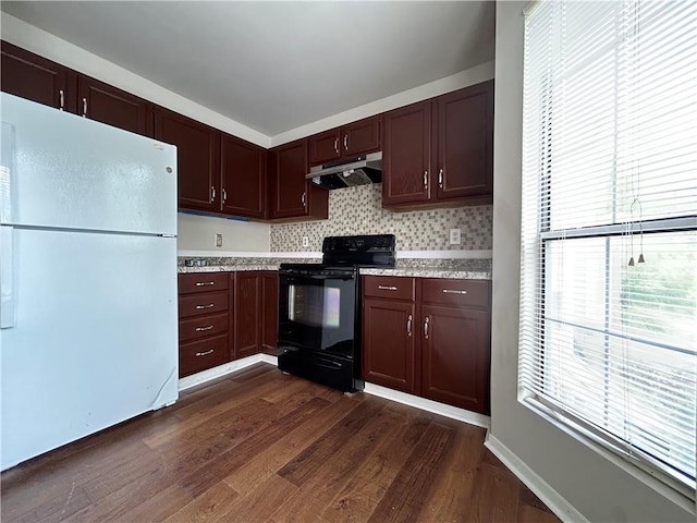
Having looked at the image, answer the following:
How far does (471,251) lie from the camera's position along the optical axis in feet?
6.88

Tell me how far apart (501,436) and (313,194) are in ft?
7.63

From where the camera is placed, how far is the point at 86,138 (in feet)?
4.88

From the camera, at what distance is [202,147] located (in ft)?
7.96

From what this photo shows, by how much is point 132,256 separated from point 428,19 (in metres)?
2.22

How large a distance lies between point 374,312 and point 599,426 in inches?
51.4

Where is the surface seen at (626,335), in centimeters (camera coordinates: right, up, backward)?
(92, -24, -92)

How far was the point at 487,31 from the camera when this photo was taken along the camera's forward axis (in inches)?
66.7

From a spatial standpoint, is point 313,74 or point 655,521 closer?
point 655,521

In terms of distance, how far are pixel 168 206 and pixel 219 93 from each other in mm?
1202

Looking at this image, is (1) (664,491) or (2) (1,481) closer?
(1) (664,491)

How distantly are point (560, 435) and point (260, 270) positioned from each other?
242 centimetres

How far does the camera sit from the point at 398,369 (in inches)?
77.6

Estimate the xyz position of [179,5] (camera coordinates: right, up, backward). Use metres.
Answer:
(-0.93, 1.41, -1.54)

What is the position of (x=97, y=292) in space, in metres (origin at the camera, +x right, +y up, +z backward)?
(-1.37, -0.17, -1.53)

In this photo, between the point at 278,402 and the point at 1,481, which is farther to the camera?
the point at 278,402

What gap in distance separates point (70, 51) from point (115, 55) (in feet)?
0.81

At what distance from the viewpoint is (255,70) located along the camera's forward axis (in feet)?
6.81

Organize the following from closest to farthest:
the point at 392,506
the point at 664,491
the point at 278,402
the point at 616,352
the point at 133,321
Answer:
the point at 664,491
the point at 616,352
the point at 392,506
the point at 133,321
the point at 278,402

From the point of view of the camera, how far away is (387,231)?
8.25ft

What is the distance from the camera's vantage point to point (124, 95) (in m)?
1.97

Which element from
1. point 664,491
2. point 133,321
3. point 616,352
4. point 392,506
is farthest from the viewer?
point 133,321

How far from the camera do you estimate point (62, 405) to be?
1.41 meters
